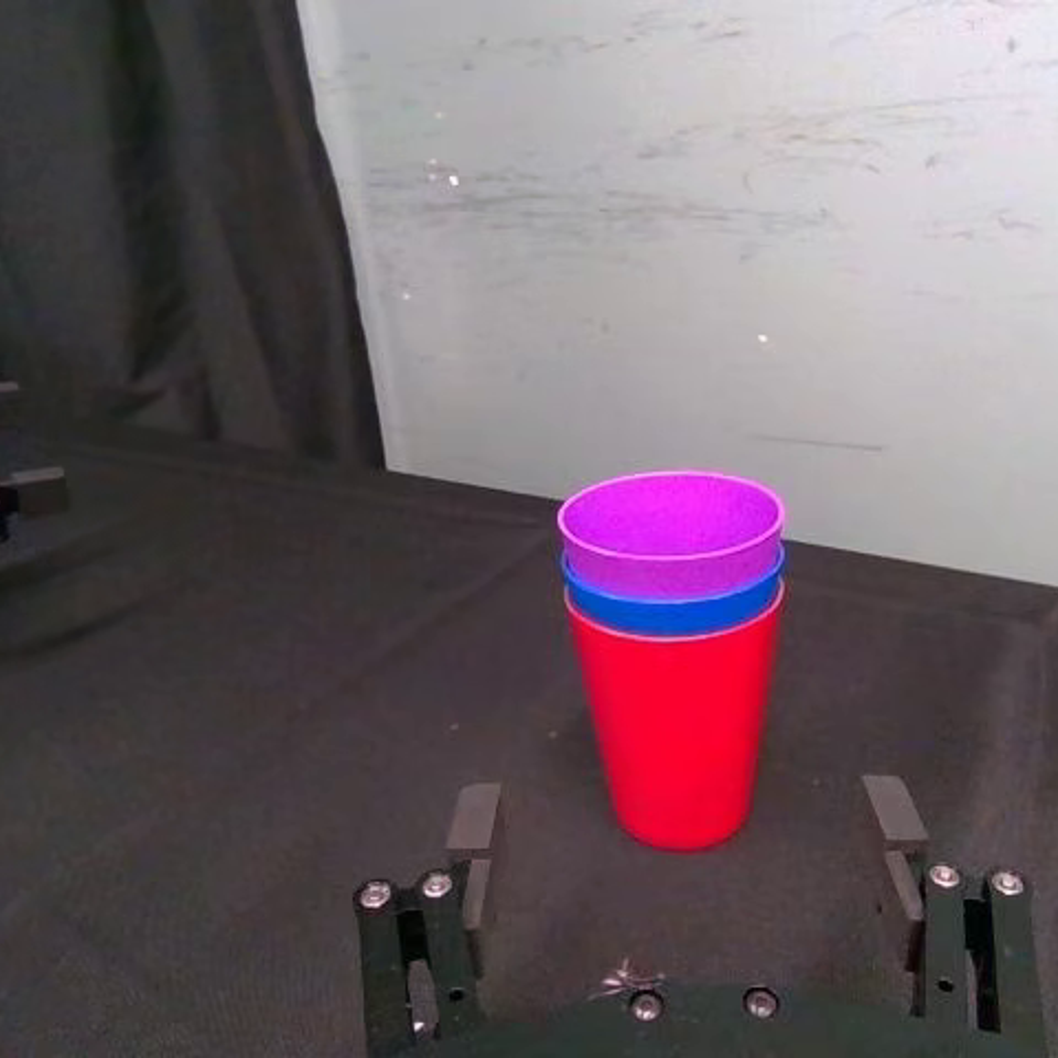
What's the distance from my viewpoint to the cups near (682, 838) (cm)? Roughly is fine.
About 26 cm.

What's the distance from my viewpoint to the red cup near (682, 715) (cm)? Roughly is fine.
About 24 cm.

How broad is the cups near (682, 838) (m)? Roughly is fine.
I'd estimate 0.05 m.

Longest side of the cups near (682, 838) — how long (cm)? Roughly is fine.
I make the cups near (682, 838) about 12 cm.

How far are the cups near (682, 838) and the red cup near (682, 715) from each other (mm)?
Around 51 mm.

